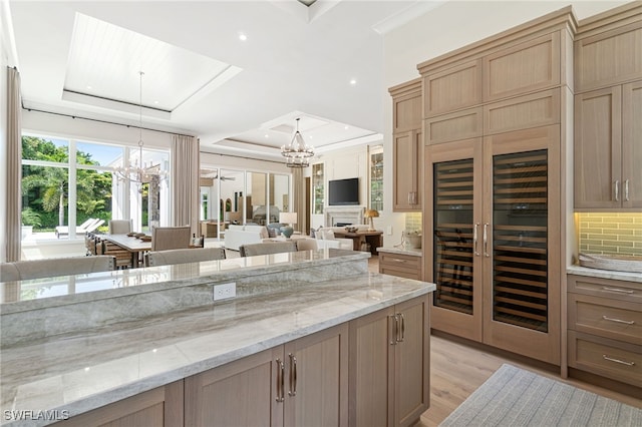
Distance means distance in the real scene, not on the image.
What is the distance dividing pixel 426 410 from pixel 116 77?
6.58 meters

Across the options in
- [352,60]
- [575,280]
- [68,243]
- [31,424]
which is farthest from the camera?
[68,243]

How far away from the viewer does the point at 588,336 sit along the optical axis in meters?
2.24

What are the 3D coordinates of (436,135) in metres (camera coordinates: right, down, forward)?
(1.13, -0.76, 3.00)

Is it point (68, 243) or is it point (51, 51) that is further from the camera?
point (68, 243)

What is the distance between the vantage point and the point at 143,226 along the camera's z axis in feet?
26.7

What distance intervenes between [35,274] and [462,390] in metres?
2.75

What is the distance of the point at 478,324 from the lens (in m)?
2.72

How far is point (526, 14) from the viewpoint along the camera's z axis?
2797 millimetres

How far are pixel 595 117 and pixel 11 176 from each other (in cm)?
685

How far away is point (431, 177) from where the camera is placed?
3062 millimetres

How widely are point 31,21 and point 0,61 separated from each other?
577 mm

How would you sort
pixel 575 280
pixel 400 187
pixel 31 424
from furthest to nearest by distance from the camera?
pixel 400 187
pixel 575 280
pixel 31 424

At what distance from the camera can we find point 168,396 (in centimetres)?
91

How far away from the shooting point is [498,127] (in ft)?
8.55

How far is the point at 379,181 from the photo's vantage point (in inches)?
381

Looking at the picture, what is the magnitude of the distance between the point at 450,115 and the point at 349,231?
5646 millimetres

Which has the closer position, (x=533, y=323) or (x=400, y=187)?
(x=533, y=323)

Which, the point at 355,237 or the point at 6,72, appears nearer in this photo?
the point at 6,72

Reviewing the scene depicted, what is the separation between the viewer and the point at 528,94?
2443 mm

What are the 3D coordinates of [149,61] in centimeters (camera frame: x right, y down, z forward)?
(-270, -240, 486)

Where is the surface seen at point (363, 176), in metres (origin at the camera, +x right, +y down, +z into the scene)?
(1.39, -1.19, 10.02)

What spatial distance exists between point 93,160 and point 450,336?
824 cm
